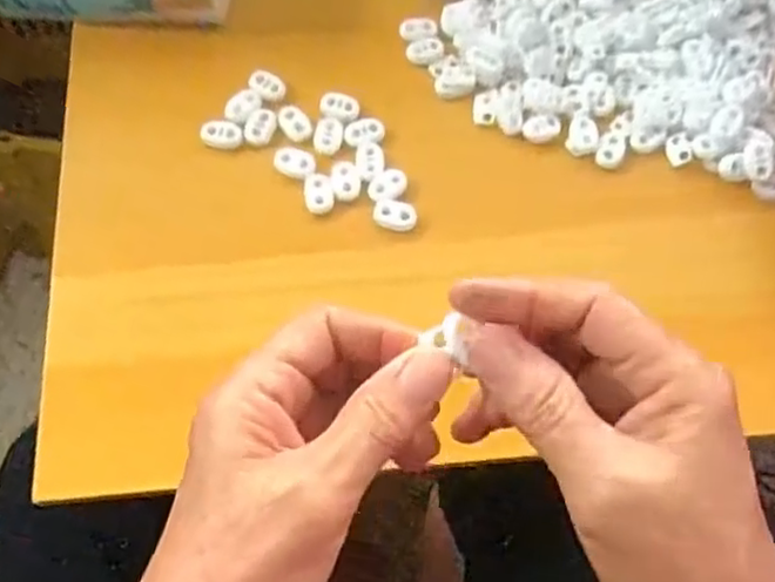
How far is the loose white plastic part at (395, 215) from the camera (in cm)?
40.7
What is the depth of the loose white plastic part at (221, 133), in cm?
42.2
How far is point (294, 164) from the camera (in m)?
0.414
